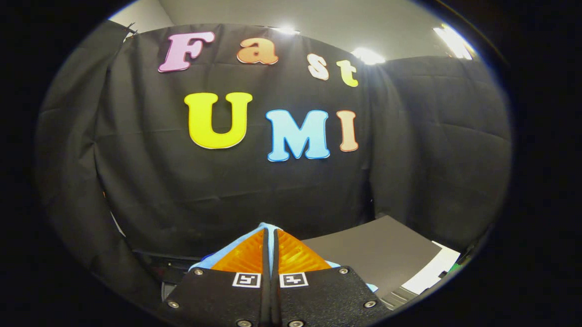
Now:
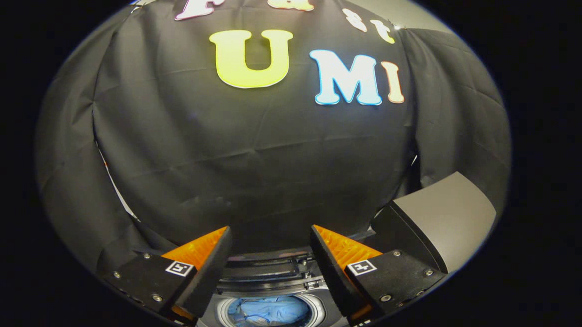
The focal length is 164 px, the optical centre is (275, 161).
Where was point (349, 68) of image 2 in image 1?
[300, 126]
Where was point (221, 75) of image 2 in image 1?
[192, 137]
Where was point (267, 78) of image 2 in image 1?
[228, 141]
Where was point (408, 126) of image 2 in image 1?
[364, 169]
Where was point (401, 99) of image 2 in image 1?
[354, 146]
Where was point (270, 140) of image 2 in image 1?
[230, 189]
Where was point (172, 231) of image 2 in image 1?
[153, 248]
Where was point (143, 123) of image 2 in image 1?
[135, 169]
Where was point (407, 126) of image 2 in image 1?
[363, 169]
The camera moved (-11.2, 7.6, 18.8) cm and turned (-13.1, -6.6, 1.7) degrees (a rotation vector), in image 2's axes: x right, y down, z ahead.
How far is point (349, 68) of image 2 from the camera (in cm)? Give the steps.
Same point in image 1: (300, 126)
Lens distortion: too large to triangulate
Depth ≈ 57.7 cm
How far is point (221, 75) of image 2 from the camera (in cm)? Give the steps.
Same point in image 1: (192, 137)
Lens distortion: too large to triangulate
Depth ≈ 49.0 cm
